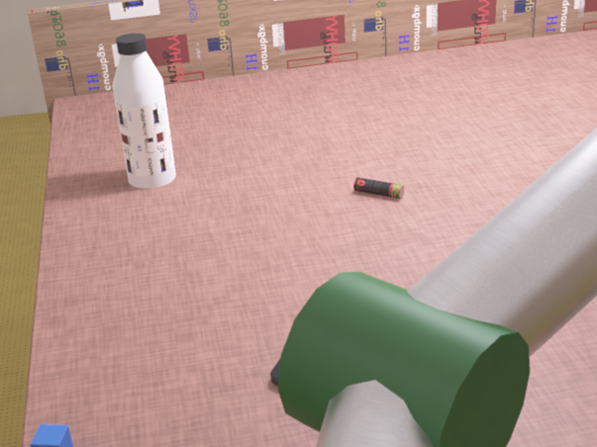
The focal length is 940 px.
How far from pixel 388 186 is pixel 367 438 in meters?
0.568

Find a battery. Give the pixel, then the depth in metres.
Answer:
(378, 188), 0.947 metres

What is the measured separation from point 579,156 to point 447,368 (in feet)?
0.461

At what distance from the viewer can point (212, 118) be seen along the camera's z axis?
1.156 m

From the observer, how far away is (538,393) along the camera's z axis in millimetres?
680

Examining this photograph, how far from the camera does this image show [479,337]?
1.353ft

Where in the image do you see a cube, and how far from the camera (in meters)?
(51, 445), 0.630 meters

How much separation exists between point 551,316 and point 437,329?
0.063m

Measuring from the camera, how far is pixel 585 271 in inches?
17.65

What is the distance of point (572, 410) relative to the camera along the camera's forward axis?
0.662 meters

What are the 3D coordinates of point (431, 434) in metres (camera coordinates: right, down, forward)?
(0.056, 0.089, 0.397)

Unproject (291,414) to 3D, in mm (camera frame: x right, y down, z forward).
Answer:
(-3, 94, 459)

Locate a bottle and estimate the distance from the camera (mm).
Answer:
[142,115], 959 mm

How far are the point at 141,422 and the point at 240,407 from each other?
0.072 meters

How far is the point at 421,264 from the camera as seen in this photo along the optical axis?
2.751 ft

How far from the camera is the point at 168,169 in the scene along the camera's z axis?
3.290ft

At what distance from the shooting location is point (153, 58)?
124.7 centimetres
